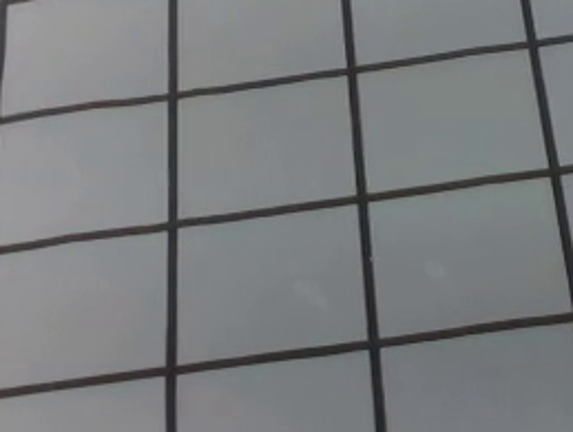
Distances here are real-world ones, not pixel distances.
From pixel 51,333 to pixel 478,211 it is 0.114 meters.
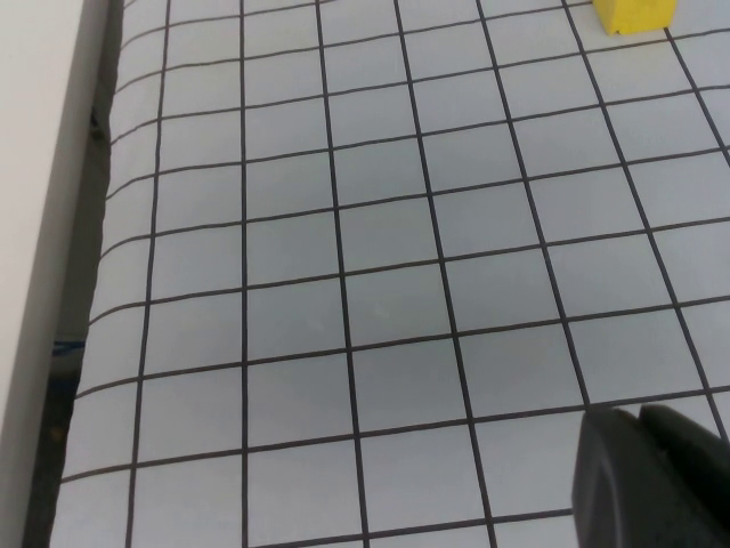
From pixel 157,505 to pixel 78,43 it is 0.382 meters.
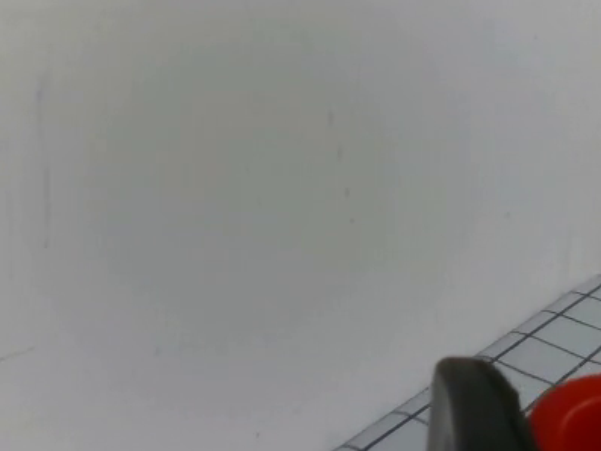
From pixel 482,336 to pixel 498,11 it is 0.200 meters.
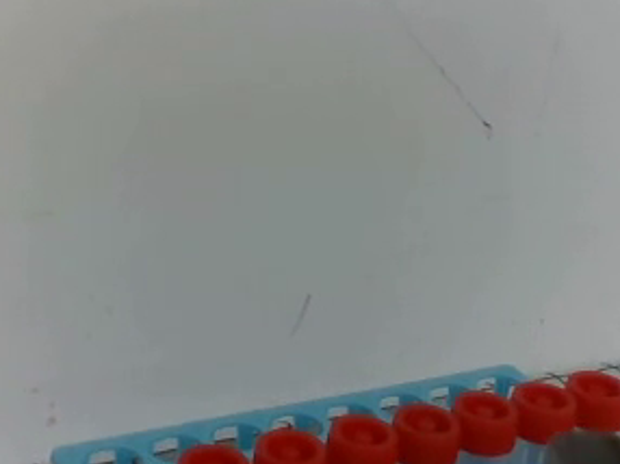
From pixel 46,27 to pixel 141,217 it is 0.119 meters.
